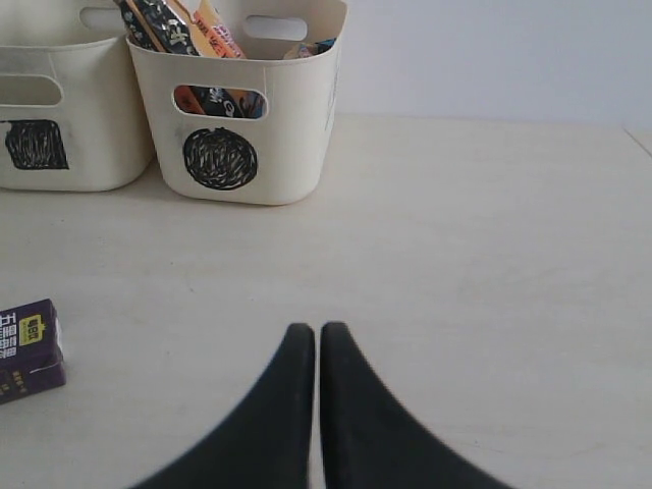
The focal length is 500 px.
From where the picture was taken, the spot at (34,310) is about 323 mm away.
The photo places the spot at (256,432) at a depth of 72 mm.
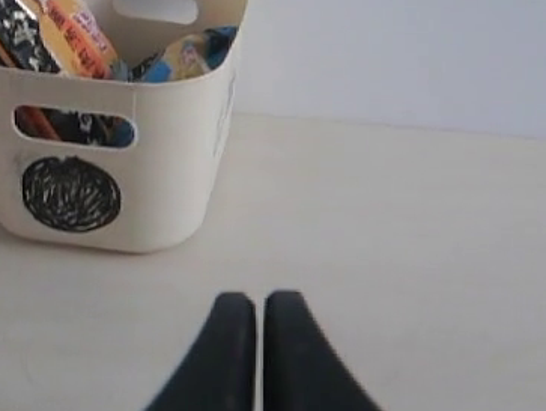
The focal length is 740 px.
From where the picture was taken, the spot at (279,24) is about 674 mm away.
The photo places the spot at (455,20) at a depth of 664 mm.
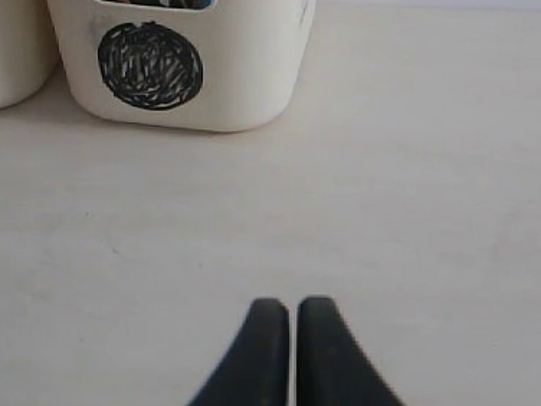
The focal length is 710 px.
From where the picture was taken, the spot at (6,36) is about 469 mm away.
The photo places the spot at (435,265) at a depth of 385 mm.
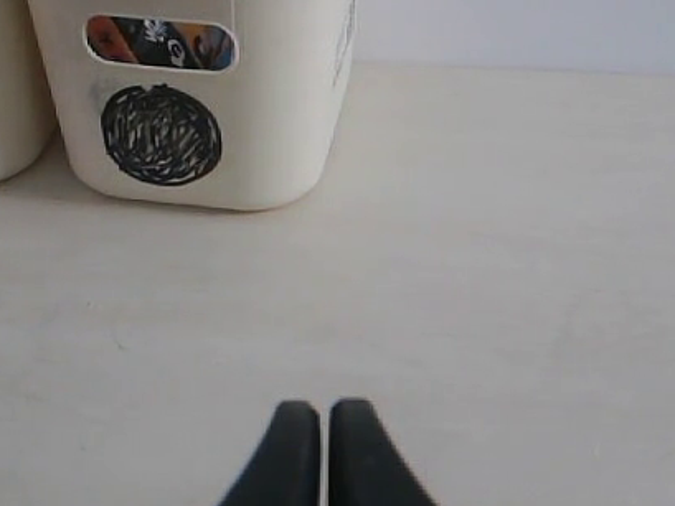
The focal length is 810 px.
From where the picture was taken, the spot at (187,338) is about 394 mm away.
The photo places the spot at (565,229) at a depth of 479 mm.
